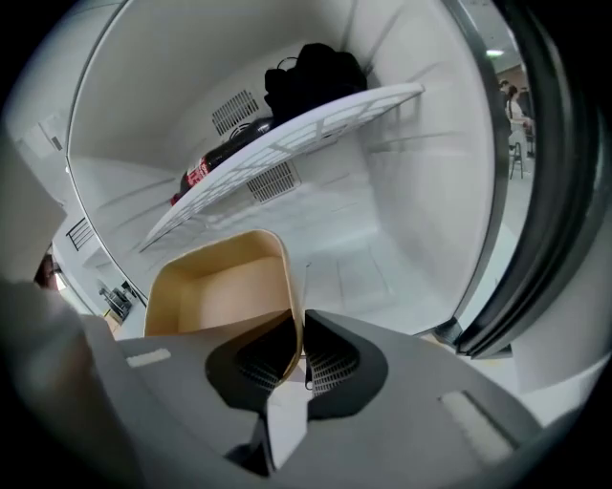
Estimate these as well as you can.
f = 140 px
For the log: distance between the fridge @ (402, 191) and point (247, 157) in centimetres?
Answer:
about 16.2 cm
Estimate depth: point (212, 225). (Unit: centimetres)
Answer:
about 31.1 cm
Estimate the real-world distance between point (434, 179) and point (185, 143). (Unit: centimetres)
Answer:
about 39.1 cm
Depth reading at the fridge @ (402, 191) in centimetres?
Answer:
about 14.4 cm
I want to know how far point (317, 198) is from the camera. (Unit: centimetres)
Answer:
about 26.2 cm
